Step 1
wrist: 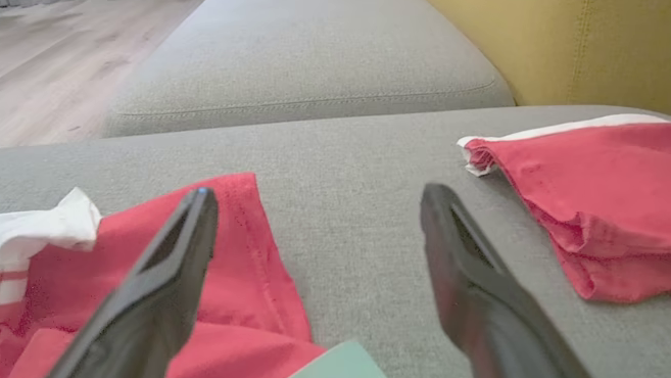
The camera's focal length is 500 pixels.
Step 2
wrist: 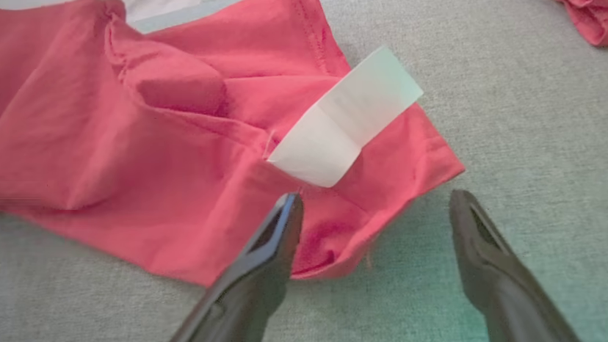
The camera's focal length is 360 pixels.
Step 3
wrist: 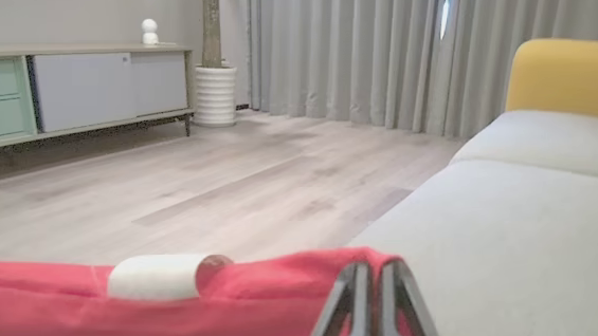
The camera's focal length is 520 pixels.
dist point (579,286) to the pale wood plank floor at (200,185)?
180.2 cm

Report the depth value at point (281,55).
399.0 cm

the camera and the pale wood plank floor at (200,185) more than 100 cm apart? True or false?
True

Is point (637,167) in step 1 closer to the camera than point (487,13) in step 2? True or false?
False

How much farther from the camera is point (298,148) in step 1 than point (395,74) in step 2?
26.9 cm

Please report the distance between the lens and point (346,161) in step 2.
13.3 cm

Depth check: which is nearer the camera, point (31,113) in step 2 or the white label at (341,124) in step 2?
The white label at (341,124) in step 2

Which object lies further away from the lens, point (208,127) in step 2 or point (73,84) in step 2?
Point (73,84) in step 2

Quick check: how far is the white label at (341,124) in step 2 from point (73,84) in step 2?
15.0 cm

